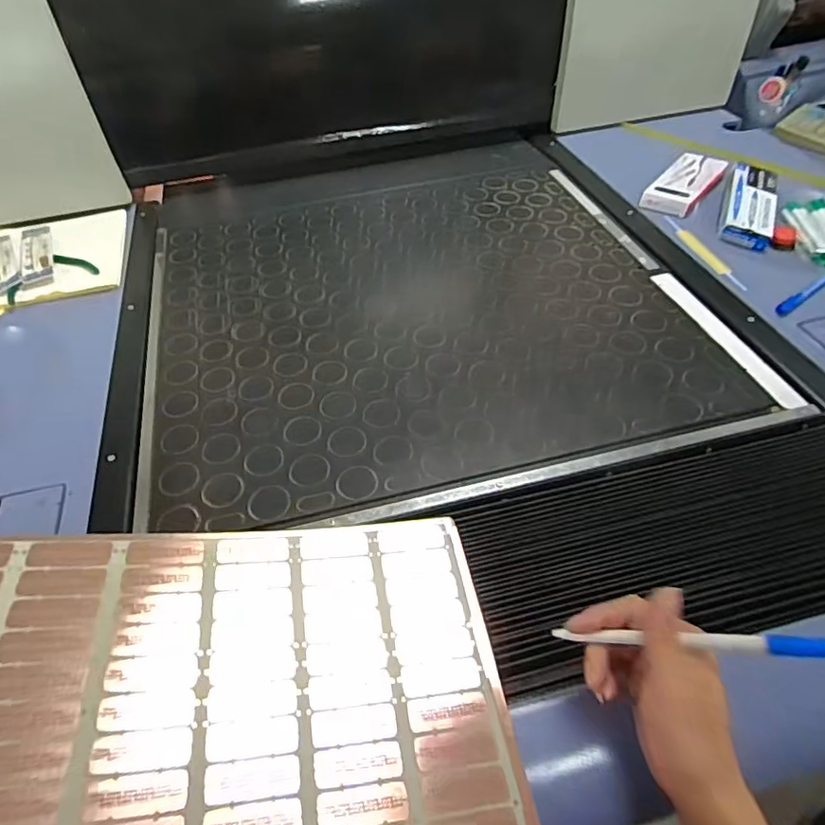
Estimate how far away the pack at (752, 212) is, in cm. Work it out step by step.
Edge pixels: (762, 169), (742, 247)
True span ≈ 12.4 cm
Span in the image = √((762 − 742)² + (247 − 169)²) = 81 px
Focal length ≈ 530 px
Distance from the camera = focal length × true span / span in the image = 530 × 12.4 / 81 = 81.1 cm
